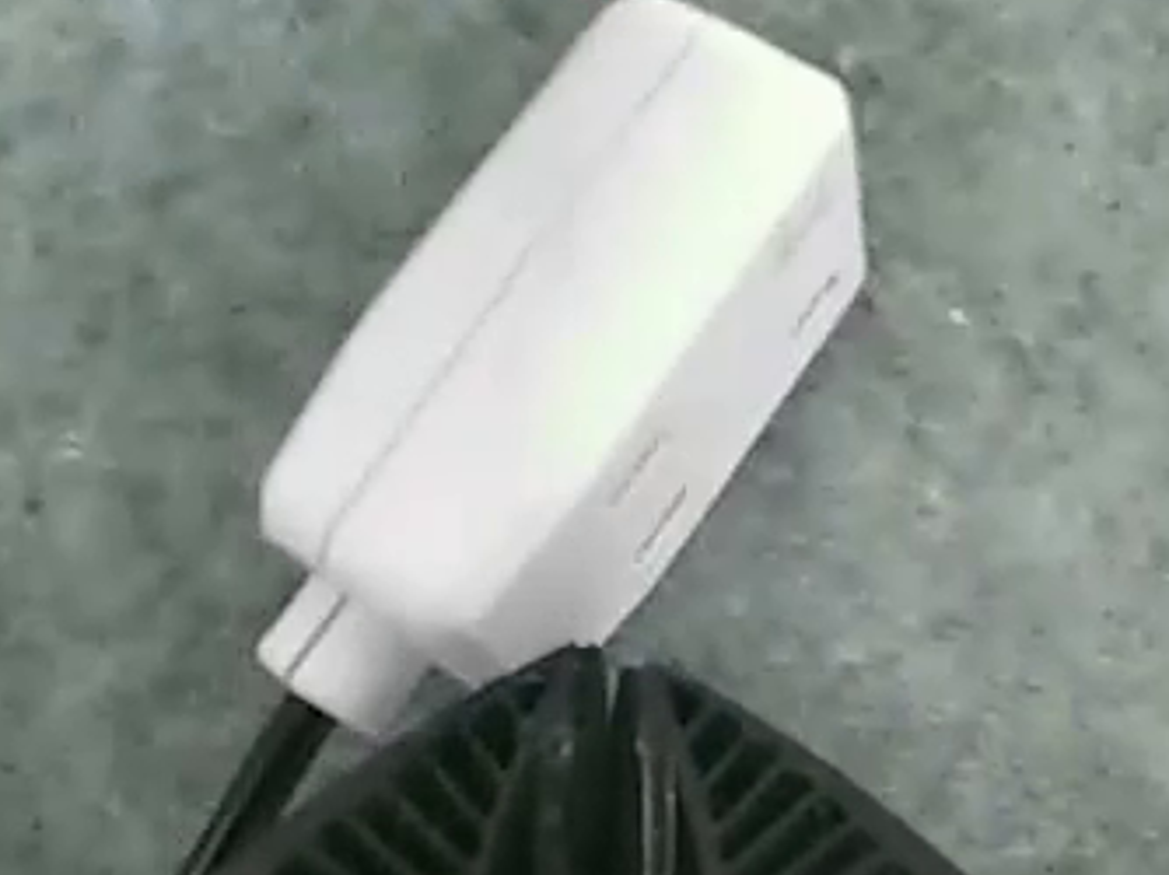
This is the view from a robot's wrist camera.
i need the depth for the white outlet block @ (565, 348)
12.1 centimeters.
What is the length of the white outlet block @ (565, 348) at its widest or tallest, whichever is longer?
6.4 centimeters.
